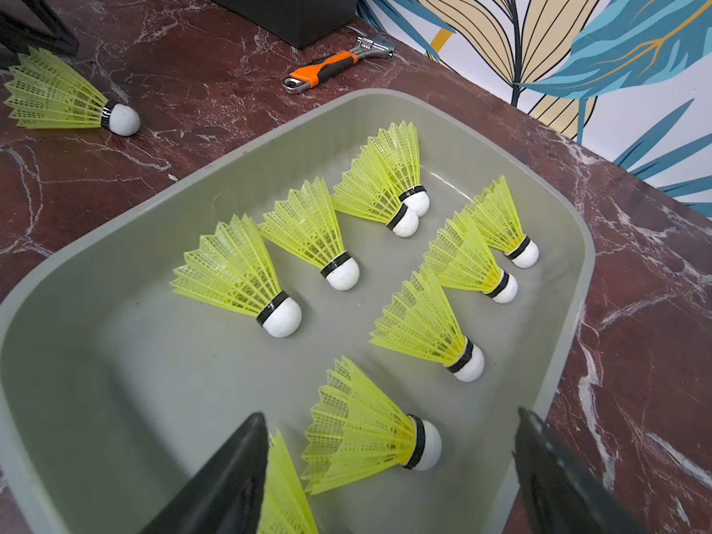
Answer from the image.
Question: Tell me the sideways distance I'd have to cover to line up with the storage box at column 148, row 382. Answer in a sentence.
Answer: The left/right displacement of the storage box at column 148, row 382 relative to the tool tip is 151mm left.

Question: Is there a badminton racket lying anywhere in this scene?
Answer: No, none is visible.

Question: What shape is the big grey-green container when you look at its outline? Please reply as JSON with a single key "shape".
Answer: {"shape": "rectangle with rounded corners"}

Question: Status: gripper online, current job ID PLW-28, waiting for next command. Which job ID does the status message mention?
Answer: PLW-28

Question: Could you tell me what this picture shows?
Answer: A gripper reaches over a grey-green bin holding yellow shuttlecocks on a dark reddish marbled surface, with another shuttlecock and an orange-and-black handled tool lying outside the bin.

Question: From the fingertips, how far forward (along the gripper axis) is the storage box at column 148, row 382? Answer in a sentence.
Answer: Depth-wise, along the approach, the storage box at column 148, row 382 lies in front of the fingers by 88mm.

